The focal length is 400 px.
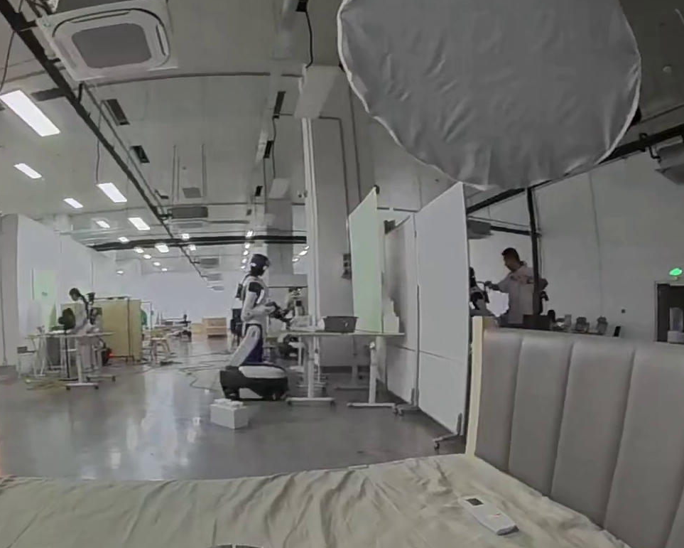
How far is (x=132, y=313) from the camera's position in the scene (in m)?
6.569

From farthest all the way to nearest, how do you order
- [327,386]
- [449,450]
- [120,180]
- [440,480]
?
[120,180], [327,386], [449,450], [440,480]

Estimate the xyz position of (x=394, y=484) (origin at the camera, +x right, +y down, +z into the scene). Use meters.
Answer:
(0.141, 0.469, 0.845)

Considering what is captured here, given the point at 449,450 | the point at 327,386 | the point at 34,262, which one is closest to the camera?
the point at 449,450

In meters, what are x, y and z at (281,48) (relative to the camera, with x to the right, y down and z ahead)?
(-0.569, -2.873, 4.681)

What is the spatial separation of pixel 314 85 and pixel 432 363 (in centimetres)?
317.4

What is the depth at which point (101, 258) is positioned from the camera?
673.4 cm

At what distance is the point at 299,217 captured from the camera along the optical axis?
7992mm

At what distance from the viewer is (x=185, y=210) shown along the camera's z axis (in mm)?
7636

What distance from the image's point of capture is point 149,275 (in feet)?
22.999

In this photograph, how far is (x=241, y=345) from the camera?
4.111 metres

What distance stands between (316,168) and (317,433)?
4.514m

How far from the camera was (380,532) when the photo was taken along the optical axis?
2.032 ft

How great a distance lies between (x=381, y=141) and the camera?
7151mm

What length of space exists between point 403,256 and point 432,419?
155.8 cm

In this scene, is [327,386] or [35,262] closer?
[327,386]

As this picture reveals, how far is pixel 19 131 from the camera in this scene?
206.91 inches

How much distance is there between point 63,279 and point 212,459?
20.637 feet

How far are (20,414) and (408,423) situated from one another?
3844 millimetres

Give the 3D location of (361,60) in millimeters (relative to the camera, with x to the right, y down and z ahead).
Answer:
(88, -632, 1121)

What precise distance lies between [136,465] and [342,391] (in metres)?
2.832

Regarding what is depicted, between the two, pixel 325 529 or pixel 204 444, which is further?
pixel 204 444
